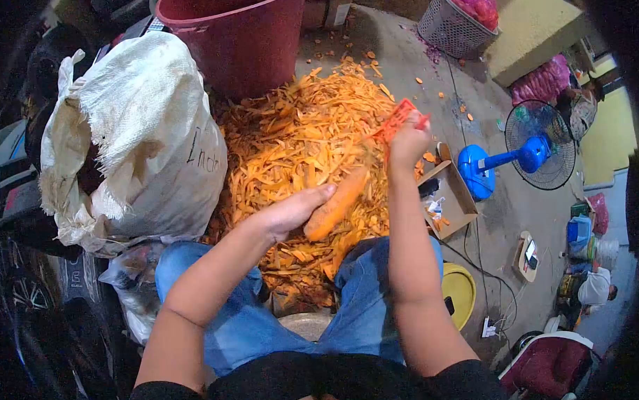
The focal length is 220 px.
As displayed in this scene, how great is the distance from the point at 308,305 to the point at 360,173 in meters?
0.681

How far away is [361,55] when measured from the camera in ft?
2.976

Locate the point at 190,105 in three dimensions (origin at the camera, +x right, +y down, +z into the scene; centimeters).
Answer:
(-21.8, -16.1, 29.2)

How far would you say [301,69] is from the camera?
85.5cm

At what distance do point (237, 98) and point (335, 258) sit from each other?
0.698 meters

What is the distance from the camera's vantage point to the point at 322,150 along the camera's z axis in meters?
0.586

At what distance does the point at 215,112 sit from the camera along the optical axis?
774 millimetres

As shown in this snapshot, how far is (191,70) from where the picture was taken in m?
0.265

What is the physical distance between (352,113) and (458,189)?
0.535 metres

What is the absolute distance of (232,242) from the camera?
0.260 meters

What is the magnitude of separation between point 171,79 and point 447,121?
3.894ft

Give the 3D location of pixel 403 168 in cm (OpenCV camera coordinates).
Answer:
(12.6, -4.8, 30.3)

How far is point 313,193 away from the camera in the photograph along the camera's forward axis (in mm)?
280

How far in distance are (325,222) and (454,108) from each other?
1169mm

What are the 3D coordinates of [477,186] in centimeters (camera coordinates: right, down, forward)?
(80.0, -7.3, 87.2)

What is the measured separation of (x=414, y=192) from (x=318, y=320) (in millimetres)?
399

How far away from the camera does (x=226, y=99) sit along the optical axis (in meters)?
0.744

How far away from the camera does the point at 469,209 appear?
0.759 m
